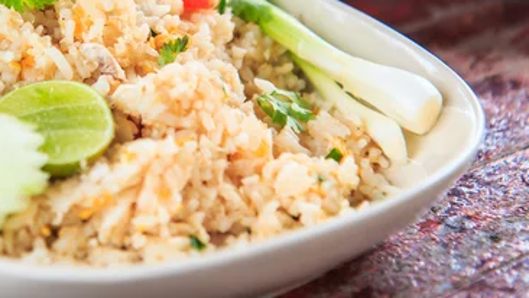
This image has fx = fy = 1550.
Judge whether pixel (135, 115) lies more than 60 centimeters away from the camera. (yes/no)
No
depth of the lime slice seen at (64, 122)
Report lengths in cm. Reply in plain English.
Maybe 43.2 centimeters.
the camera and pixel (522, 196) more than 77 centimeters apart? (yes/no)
No
